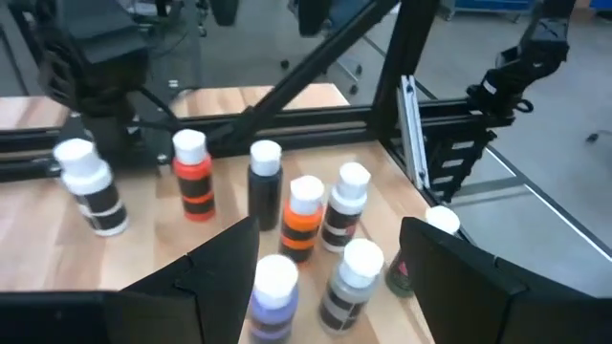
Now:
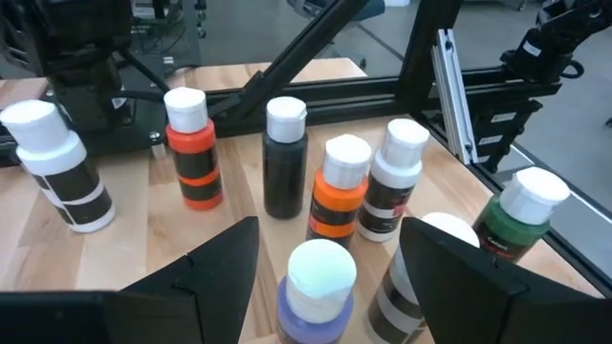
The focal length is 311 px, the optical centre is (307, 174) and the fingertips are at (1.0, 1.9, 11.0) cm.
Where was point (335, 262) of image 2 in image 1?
[284, 272]
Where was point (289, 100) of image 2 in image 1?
[268, 144]
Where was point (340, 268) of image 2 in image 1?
[287, 277]
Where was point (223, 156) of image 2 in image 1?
[217, 174]
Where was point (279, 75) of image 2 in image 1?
[266, 112]
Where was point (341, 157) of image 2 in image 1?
[301, 195]
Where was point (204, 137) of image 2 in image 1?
[202, 167]
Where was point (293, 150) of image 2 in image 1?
[270, 181]
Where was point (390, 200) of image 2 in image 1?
[343, 222]
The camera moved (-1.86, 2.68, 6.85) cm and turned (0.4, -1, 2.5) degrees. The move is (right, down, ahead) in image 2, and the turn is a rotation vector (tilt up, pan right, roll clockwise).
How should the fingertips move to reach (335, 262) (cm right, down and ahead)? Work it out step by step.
Same point in image 1: (284, 272)
Lens distortion: small
Corrected for the turn = (284, 272) rotated by (-0.4, 1, -2.5) degrees = (294, 275)
Parallax in x = 294 - 335 = -41 px
Pixels from centre = 294 - 307 = -13 px
Depth = (focal length * move right - pixels from centre * move ahead) / parallax = (311 * (-1.86) - (-13) * 6.85) / (-41) = (-578.46 - (-89.05)) / (-41) = -489.41 / (-41) = 11.9 cm
Right of the camera = (x - centre x) * depth / focal length = (335 - 307) * 11.9 / 311 = 1.1 cm
Down from the camera = (y - centre y) * depth / focal length = (262 - 174) * 11.9 / 311 = 3.4 cm
From the fingertips = (right, down, depth) - fingertips = (1.1, 3.4, 11.9) - (1.0, 1.9, 11.0) = (0.1, 1.5, 0.9) cm
Between the fingers? maybe
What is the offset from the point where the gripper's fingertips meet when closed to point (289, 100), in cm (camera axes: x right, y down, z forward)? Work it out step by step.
Same point in image 1: (268, 144)
Lens distortion: small
Corrected for the turn = (268, 144) rotated by (-0.4, 1, -2.5) degrees = (272, 148)
Parallax in y = 148 - 100 = 48 px
Pixels from centre = 148 - 174 = -26 px
Depth = (focal length * move down - pixels from centre * move ahead) / parallax = (311 * 2.68 - (-26) * 6.85) / 48 = (833.48 - (-178.1)) / 48 = 1011.58 / 48 = 21.1 cm
Right of the camera = (x - centre x) * depth / focal length = (289 - 307) * 21.1 / 311 = -1.2 cm
Down from the camera = (y - centre y) * depth / focal length = (100 - 174) * 21.1 / 311 = -5.0 cm
From the fingertips = (right, down, depth) - fingertips = (-1.2, -5.0, 21.1) - (1.0, 1.9, 11.0) = (-2.2, -6.9, 10.1) cm
Between the fingers? no
